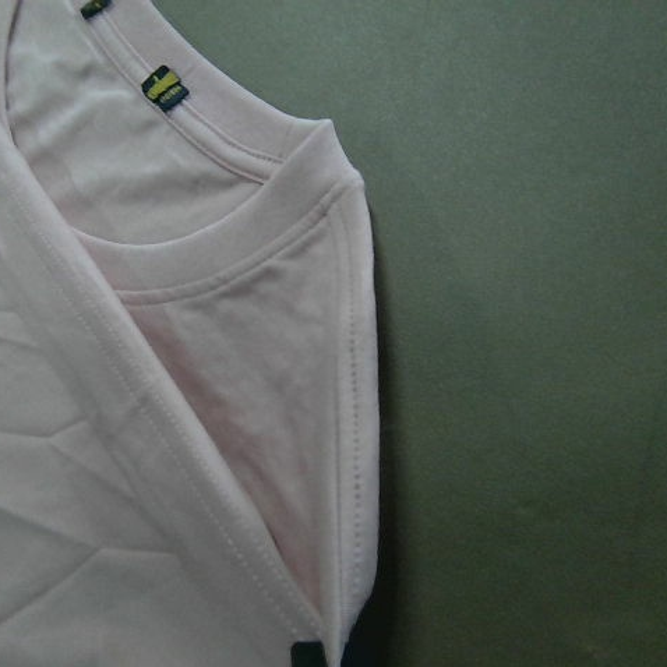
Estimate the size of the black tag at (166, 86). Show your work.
Physical span ≈ 1.2 cm
Endpoints: (153, 100), (176, 77)
Span in pixels = √((176 - 153)² + (100 - 77)²) = 33 px
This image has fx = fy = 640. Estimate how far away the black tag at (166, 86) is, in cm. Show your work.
Distance from the camera = focal length · physical span / span in pixels = 640 · 1.2 / 33 = 23.3 cm
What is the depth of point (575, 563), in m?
0.160
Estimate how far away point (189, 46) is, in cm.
22.6
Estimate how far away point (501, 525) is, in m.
0.166
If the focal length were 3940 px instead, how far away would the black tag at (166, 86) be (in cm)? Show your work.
Distance from the camera = focal length · physical span / span in pixels = 3940 · 1.2 / 33 = 143.3 cm
